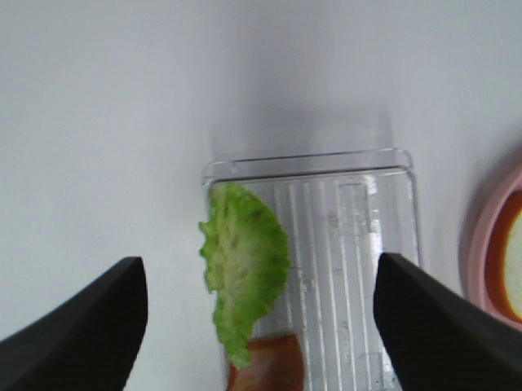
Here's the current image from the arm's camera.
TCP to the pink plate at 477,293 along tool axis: 14.0 centimeters
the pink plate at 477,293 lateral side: right
